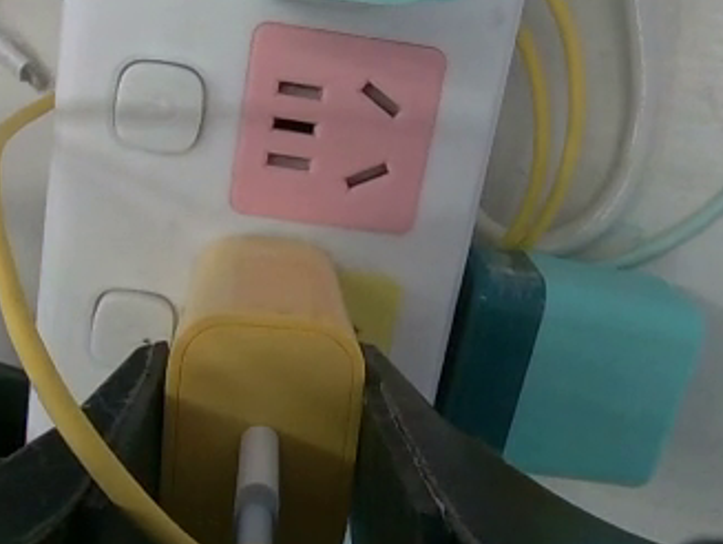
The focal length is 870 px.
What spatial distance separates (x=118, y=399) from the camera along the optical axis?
113 mm

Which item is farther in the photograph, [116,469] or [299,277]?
[299,277]

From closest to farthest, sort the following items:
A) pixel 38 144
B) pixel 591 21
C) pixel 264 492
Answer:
1. pixel 264 492
2. pixel 591 21
3. pixel 38 144

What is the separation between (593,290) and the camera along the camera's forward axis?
6.62 inches

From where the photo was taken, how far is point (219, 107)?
0.481 feet

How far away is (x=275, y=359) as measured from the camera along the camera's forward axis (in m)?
0.118

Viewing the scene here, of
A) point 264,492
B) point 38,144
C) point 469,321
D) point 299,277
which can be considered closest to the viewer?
point 264,492

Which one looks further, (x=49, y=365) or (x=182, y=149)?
(x=182, y=149)

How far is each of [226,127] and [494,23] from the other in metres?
0.048

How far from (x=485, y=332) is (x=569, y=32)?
76 mm

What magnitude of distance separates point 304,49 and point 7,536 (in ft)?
0.323

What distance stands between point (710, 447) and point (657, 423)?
33mm

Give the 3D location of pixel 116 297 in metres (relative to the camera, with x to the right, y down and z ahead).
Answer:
(-0.045, 0.005, 0.154)

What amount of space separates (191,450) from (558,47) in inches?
5.12

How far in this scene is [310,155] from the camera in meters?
0.150

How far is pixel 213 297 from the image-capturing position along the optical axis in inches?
4.88

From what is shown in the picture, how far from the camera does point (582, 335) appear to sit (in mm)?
167

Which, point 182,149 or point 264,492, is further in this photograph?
point 182,149

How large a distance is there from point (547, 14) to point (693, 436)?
0.099m

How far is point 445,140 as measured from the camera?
0.151m

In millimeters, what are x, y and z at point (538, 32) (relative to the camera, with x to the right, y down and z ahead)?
(40, -55, 202)

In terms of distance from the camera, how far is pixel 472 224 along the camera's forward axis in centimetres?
15.5

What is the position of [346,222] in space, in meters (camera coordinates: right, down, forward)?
(-0.003, -0.009, 0.154)
